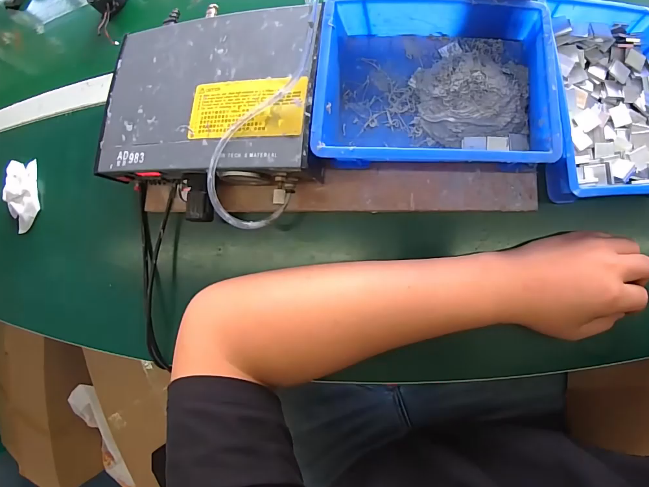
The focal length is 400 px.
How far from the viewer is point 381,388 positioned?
0.544 m

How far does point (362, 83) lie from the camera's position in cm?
34.8

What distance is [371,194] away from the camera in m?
0.351

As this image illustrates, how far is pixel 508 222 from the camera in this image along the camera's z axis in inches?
13.04

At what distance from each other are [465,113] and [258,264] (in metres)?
0.231

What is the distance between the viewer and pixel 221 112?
31.6 centimetres

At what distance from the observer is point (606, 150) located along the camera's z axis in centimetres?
28.8

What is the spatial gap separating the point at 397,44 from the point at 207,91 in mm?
182

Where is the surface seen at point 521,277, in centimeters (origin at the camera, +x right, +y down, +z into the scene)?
(14.9, 2.8, 27.8)

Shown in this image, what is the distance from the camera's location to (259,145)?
12.06 inches

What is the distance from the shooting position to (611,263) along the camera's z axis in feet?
0.863

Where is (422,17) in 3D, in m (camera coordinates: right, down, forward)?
(0.077, -0.200, 0.305)

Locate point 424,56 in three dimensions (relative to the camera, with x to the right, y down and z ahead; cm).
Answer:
(8.6, -17.4, 33.5)

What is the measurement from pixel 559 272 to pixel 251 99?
28.4cm

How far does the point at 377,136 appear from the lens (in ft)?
1.133

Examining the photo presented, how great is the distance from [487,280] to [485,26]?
228mm
